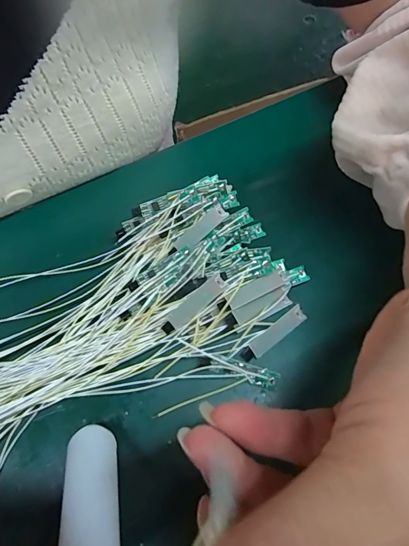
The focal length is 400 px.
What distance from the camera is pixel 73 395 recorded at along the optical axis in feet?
0.607

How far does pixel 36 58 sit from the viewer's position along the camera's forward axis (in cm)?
17.1

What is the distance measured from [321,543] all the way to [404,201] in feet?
0.412

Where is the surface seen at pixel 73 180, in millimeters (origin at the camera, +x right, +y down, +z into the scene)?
(-78, -55, 226)

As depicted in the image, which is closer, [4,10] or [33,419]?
[4,10]

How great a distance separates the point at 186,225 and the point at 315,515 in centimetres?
14.4

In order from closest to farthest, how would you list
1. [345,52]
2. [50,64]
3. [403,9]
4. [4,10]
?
[4,10] < [50,64] < [403,9] < [345,52]

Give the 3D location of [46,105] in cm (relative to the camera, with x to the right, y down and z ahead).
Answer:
(-7.9, -8.4, 18.8)

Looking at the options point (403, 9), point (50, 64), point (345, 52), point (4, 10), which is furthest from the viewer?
point (345, 52)

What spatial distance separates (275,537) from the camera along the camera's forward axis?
0.093m

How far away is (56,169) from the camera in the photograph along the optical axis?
21.3 centimetres

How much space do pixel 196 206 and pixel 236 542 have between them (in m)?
0.143

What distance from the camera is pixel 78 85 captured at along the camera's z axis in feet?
0.620

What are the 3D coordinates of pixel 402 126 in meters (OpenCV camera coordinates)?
(0.083, -0.062, 0.168)

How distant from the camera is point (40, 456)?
0.592ft

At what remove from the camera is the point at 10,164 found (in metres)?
0.198

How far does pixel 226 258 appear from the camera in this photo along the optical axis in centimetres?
19.9

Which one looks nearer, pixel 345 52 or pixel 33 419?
pixel 33 419

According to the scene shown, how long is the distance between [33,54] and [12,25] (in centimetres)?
1.4

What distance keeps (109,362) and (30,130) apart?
0.401 feet

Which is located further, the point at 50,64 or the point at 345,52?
the point at 345,52

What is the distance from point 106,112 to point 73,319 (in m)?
0.110

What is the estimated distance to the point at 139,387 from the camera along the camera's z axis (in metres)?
0.189
